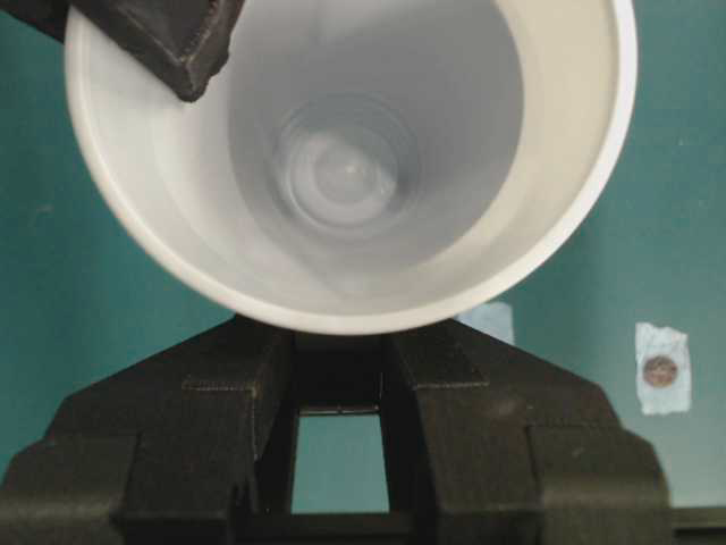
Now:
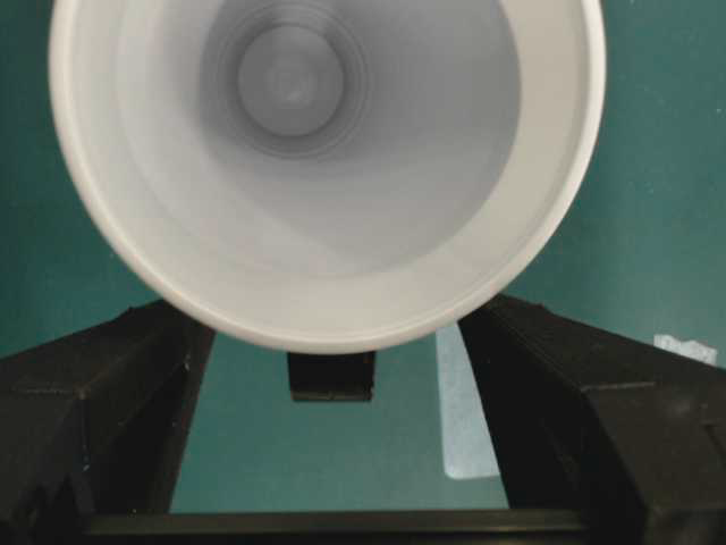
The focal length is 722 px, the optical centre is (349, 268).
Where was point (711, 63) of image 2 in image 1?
[675, 106]
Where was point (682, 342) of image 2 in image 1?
[658, 329]
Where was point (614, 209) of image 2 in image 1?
[601, 223]
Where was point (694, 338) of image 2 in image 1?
[669, 326]
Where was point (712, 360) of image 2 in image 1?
[683, 344]
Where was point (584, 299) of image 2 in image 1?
[579, 295]
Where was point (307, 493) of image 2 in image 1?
[357, 456]
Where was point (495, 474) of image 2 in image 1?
hidden
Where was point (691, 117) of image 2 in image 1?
[660, 149]
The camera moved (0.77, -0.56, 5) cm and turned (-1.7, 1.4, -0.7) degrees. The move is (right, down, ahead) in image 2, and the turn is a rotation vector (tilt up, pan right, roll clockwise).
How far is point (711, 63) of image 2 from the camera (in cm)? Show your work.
Match in image 1: (675, 106)
Lens distortion: small
With the camera's turn undone = (675, 106) rotated by (1.7, -1.4, 0.7) degrees = (658, 89)
Parallax in x = 658 - 711 = -53 px
Pixels from centre = 658 - 349 = 309 px
Depth = (focal length × move right - pixels from centre × move ahead) / parallax = (722 × 0.77 - 309 × 5) / (-53) = (555.94 - 1545) / (-53) = -989.06 / (-53) = 18.7 cm
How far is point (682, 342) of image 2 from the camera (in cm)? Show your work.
Match in image 1: (658, 329)
Lens distortion: small
With the camera's turn undone = (658, 329) rotated by (1.7, -1.4, 0.7) degrees = (636, 311)
Parallax in x = 636 - 682 = -46 px
Pixels from centre = 636 - 349 = 287 px
Depth = (focal length × move right - pixels from centre × move ahead) / parallax = (722 × 0.77 - 287 × 5) / (-46) = (555.94 - 1435) / (-46) = -879.06 / (-46) = 19.1 cm
